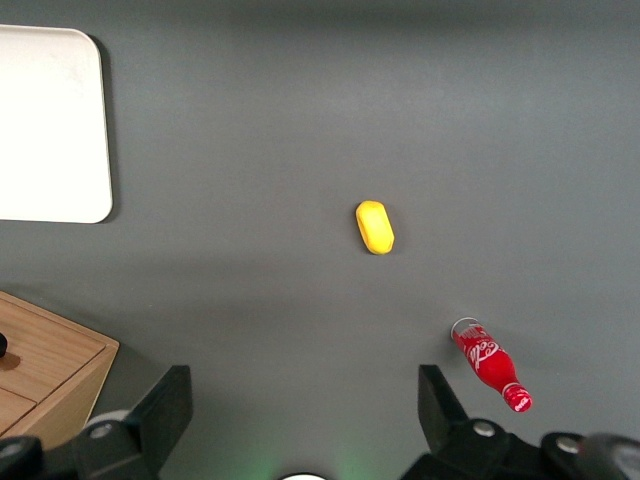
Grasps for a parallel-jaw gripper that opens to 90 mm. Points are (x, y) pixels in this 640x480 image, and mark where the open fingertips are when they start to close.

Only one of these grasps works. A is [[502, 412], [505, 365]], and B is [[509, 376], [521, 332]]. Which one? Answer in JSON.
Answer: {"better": "A", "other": "finger_hits_object"}

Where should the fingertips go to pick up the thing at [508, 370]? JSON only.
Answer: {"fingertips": [[490, 396], [523, 373]]}

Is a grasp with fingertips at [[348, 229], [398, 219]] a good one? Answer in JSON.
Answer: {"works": true}

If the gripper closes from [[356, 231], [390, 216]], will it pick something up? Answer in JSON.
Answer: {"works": true}

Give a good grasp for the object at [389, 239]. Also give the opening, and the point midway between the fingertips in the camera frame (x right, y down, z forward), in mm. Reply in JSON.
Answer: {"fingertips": [[353, 232], [393, 218]], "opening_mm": 63, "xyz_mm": [73, -22, 574]}

